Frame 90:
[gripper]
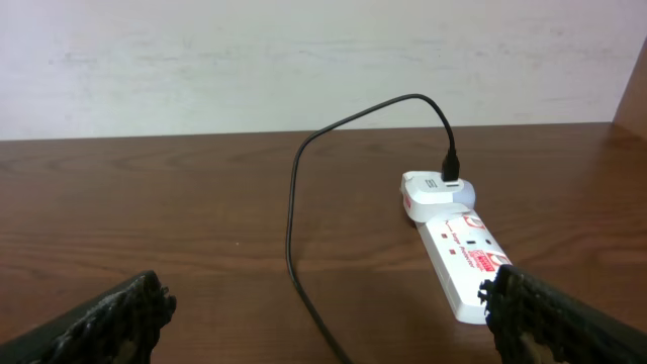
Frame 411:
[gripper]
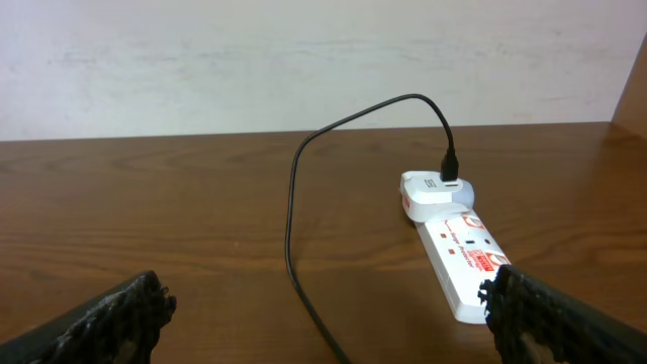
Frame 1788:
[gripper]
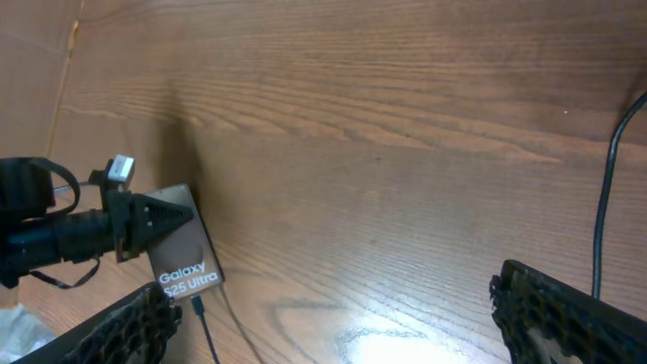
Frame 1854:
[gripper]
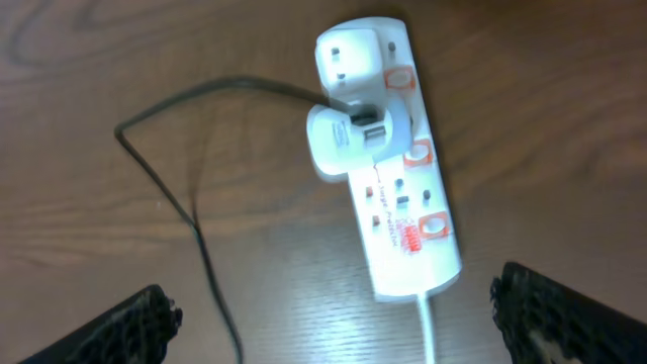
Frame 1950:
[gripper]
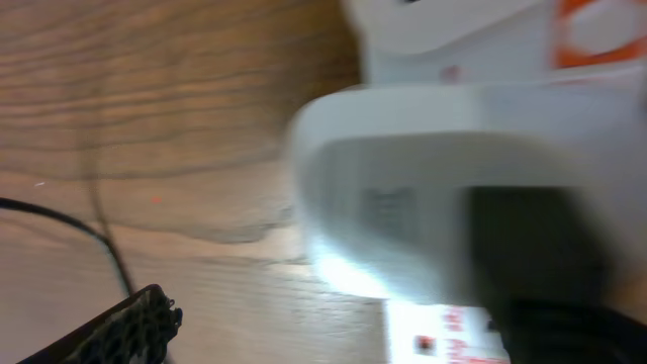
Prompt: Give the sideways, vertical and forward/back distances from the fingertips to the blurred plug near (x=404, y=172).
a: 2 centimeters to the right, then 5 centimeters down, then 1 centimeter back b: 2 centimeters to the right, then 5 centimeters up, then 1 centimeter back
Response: b

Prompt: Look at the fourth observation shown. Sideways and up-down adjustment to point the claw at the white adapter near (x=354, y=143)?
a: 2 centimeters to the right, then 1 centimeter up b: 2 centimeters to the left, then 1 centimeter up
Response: a

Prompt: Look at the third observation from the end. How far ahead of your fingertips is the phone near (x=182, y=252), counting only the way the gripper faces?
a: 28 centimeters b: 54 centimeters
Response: a

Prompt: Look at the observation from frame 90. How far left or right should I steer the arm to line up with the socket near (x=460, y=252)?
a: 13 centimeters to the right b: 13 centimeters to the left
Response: a

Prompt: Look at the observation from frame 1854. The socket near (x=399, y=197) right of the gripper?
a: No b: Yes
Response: b

